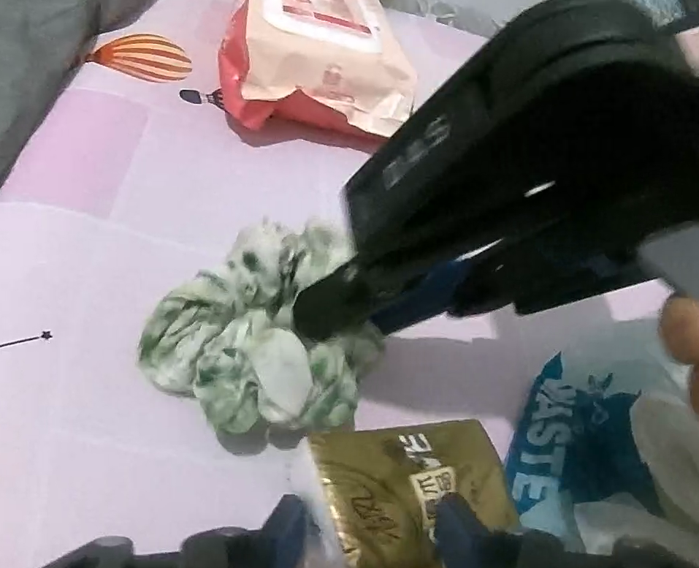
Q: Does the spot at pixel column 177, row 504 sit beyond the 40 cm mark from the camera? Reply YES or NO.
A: NO.
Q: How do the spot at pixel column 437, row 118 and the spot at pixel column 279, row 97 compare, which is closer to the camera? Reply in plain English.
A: The closer one is the spot at pixel column 437, row 118.
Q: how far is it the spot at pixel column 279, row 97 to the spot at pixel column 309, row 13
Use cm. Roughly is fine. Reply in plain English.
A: About 8 cm.
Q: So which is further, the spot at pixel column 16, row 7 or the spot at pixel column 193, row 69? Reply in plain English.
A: My answer is the spot at pixel column 193, row 69.
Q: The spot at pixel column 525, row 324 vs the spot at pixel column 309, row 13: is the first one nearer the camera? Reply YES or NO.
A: YES.
